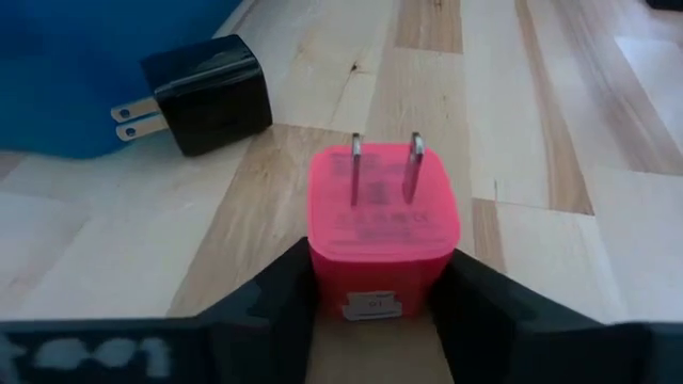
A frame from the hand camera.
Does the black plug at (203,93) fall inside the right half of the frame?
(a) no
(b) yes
a
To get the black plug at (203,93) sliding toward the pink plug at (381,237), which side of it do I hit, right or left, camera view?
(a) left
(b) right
a
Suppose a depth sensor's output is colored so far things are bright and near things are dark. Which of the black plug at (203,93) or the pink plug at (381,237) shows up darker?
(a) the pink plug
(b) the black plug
a
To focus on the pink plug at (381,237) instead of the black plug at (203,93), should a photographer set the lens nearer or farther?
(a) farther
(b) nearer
b
